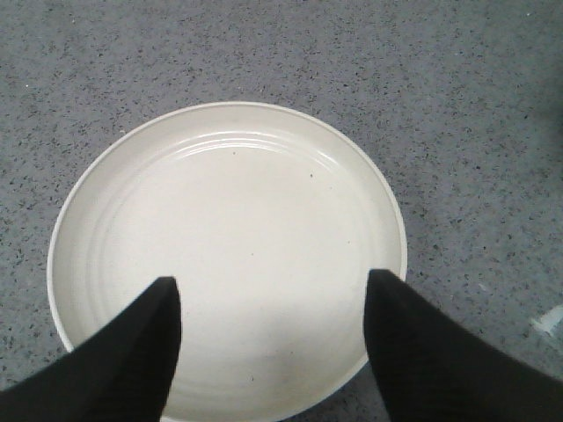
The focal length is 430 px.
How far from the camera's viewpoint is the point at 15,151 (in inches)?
12.52

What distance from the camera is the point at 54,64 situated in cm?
36.8

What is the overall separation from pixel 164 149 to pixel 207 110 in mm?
40

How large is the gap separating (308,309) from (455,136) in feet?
0.56

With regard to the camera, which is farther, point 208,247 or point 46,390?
point 208,247

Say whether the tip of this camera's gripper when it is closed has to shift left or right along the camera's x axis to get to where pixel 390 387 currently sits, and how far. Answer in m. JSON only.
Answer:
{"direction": "right", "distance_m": 0.028}

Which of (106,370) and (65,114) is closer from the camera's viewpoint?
(106,370)

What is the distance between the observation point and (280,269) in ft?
0.85

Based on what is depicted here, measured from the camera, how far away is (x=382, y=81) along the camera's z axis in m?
0.35

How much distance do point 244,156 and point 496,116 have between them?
0.19 meters

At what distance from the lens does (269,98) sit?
341 mm

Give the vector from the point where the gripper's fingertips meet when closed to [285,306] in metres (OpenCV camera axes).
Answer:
(0.008, 0.033, 0.126)

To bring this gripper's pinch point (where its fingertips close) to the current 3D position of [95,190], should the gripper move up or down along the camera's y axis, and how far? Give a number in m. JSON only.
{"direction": "up", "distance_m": 0.032}

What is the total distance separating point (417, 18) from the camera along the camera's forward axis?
0.40 metres

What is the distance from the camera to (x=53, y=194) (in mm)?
298

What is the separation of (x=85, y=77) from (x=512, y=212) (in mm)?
331

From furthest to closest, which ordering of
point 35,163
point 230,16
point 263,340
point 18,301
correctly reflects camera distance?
point 230,16 → point 35,163 → point 18,301 → point 263,340

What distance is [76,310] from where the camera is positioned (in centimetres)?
23.4

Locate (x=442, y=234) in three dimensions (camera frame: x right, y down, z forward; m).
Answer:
(0.108, 0.026, 0.277)

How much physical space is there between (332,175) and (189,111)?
10.6cm

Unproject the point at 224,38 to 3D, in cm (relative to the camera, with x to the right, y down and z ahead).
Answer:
(-3.9, -13.5, 38.4)

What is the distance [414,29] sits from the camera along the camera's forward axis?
1.272 ft

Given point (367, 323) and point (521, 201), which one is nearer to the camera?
point (367, 323)

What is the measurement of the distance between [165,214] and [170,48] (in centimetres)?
16.9

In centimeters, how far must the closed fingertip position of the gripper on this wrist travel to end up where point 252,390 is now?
11.7

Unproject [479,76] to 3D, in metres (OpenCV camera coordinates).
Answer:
(0.168, -0.094, 0.354)

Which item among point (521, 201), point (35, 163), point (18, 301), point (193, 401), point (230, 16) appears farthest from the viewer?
point (230, 16)
